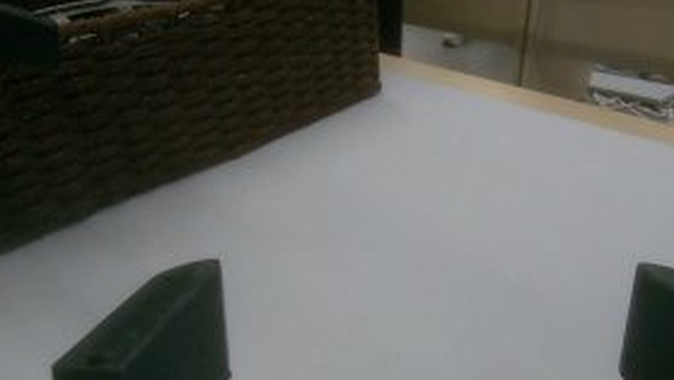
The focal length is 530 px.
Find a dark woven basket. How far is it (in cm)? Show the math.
Pixel: (194, 76)
Edge pixels: (106, 15), (168, 180)
Span in pixels = √((168 − 106)² + (180 − 15)²) = 176 px
Real span ≈ 11.6 cm
Distance from the camera = focal length × real span ÷ span in pixels = 530 × 11.6 ÷ 176 = 34.9 cm
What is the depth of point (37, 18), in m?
0.25
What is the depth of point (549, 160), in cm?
41.2
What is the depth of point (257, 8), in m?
0.40
